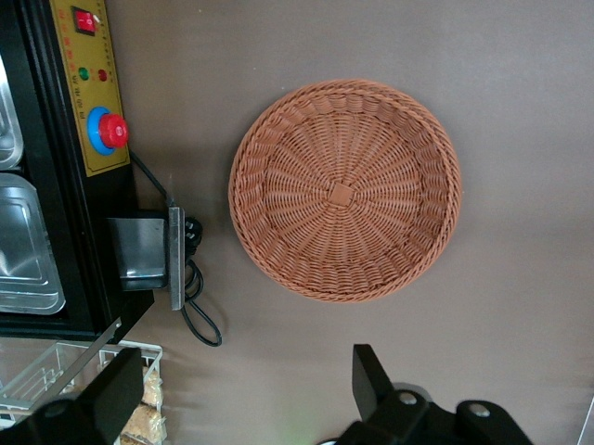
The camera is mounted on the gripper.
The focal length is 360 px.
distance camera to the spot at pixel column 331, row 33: 44.2 centimetres
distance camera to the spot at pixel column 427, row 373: 60.1 centimetres
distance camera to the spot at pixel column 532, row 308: 54.2 centimetres
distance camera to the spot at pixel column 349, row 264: 53.4 centimetres
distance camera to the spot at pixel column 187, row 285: 57.9 centimetres
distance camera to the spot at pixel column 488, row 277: 53.2 centimetres
